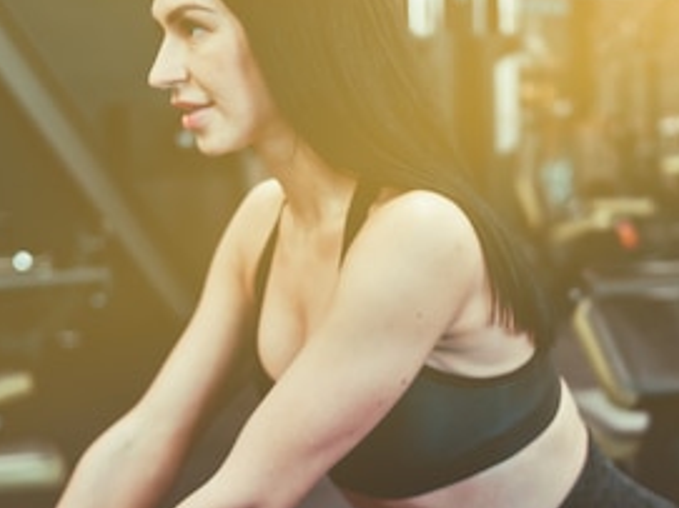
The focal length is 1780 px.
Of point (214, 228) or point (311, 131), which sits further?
point (214, 228)

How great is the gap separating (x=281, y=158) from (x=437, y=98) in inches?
5.5

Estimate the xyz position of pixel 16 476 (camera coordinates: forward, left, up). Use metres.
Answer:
(5.63, 1.00, -0.70)

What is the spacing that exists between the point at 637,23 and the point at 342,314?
1058 cm

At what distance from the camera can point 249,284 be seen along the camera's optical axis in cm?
163

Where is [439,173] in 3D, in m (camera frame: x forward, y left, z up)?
(1.44, -0.08, 0.06)

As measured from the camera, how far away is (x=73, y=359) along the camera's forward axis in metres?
8.52

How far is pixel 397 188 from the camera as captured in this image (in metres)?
1.43

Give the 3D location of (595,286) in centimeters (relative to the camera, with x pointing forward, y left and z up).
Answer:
(317, -46, -6)

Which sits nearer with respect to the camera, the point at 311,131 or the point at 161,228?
the point at 311,131

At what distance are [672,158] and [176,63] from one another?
976 cm

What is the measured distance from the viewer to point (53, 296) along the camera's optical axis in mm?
7751

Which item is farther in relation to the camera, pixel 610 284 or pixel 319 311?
pixel 610 284

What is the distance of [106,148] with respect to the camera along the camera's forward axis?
9.37 meters

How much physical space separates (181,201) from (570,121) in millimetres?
2735

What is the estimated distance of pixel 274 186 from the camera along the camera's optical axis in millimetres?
1635

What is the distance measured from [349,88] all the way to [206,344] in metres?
0.33

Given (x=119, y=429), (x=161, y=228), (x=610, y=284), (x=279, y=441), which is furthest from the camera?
(x=161, y=228)

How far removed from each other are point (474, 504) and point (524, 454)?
2.3 inches

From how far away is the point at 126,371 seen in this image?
8116 millimetres

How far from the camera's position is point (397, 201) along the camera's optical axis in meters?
1.42

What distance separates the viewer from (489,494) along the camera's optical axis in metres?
1.45

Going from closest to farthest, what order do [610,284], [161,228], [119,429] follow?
[119,429], [610,284], [161,228]
